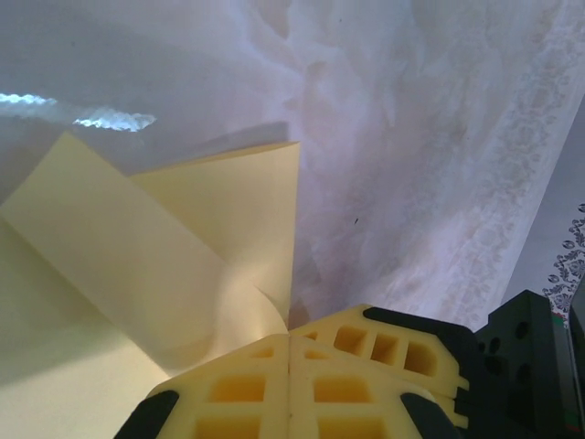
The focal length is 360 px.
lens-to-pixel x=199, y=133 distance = 8.4 cm
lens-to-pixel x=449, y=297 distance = 30.7 cm
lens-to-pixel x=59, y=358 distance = 7.8 cm
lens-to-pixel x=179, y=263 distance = 9.0 cm
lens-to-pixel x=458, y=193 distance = 23.3 cm
